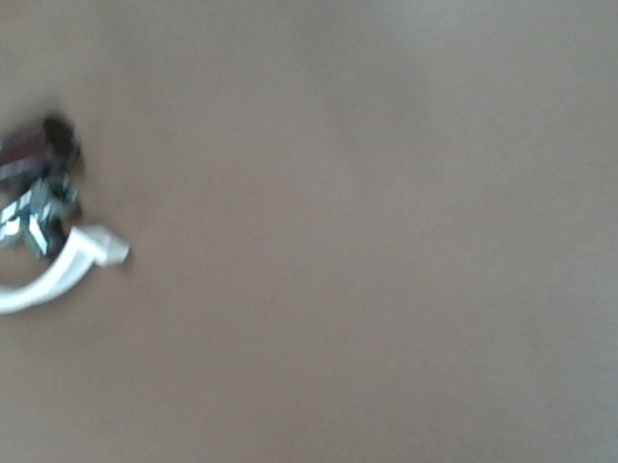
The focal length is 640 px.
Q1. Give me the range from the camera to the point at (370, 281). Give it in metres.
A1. Approximately 0.335m.

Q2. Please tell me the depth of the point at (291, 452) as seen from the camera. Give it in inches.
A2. It's 14.2in away.

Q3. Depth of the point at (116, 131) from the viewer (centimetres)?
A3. The point at (116, 131) sits about 36.6cm away.

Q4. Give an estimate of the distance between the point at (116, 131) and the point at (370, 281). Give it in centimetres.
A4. It comes to 16.7cm.

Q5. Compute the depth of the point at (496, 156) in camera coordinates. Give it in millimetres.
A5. That's 311mm.

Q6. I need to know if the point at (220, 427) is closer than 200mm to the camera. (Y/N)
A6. N

